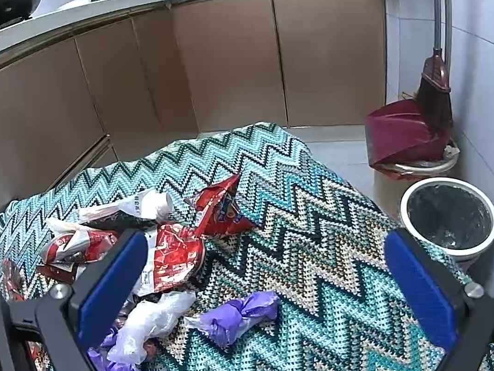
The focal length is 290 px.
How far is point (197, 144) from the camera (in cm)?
50.6
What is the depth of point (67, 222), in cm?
24.5
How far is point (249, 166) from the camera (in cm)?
43.7
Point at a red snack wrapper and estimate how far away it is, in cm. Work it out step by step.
Location: (219, 216)
Edges: (210, 185), (226, 234)
Size in pixels = √((226 - 210)² + (234 - 185)²) = 52 px
True size ≈ 5.9 cm
Distance = focal length · true size / size in pixels = 290 · 5.9 / 52 = 32.9 cm
